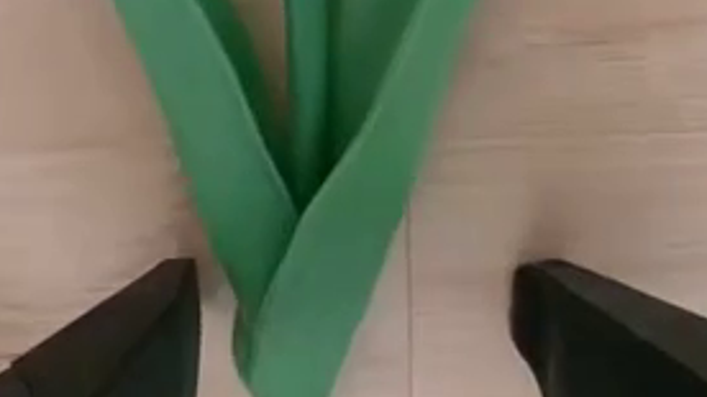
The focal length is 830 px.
> What is the true 3D distance from the spot at (500, 113) to the leaves at (306, 239) (centimetres)?
around 2.5 centimetres
> Need depth of the leaves at (306, 239) from the camera. (in centimetres)
around 9.3 centimetres
> Camera distance of the spot at (395, 44) (centimetres)?
around 8.6 centimetres
> Estimate the camera's range to the spot at (73, 93). (in centimetres)
around 9.5 centimetres
> The spot at (413, 134) — depth (centimetres)?
around 8.9 centimetres
> Report the depth value at the spot at (511, 306). (in centimetres)
around 10.5 centimetres
